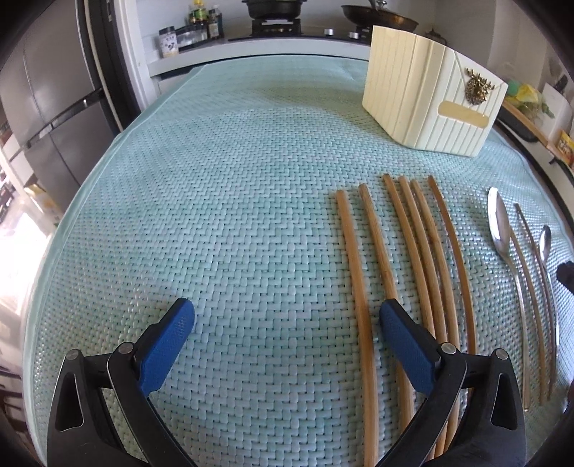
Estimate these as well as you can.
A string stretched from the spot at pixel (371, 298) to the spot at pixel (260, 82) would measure 14.9 inches.
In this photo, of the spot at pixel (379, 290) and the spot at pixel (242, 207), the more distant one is the spot at pixel (242, 207).
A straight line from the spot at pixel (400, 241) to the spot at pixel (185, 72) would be 28.5 inches long.
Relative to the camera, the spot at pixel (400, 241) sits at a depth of 5.2 inches.
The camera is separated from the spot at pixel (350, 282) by 4.7 inches.
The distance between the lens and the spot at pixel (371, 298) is 4.5 inches.
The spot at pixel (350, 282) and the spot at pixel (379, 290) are 0.7 inches apart.
